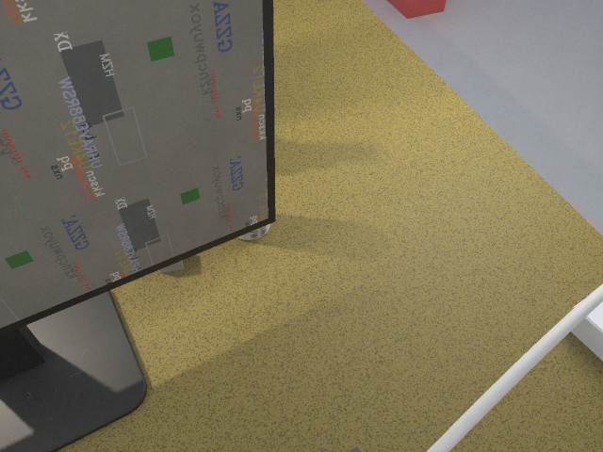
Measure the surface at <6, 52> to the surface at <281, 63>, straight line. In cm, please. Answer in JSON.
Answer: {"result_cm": 65.6}
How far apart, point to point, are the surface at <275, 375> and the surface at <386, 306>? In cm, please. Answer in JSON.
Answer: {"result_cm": 15.3}
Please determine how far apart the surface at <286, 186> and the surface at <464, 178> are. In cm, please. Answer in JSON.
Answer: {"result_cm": 25.9}
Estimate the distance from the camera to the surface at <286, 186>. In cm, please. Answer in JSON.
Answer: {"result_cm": 70.4}
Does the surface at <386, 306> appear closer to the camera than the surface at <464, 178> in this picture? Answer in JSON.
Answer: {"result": true}
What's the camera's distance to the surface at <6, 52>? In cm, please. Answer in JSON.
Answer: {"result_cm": 28.8}
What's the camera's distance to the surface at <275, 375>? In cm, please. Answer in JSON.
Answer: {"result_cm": 52.8}
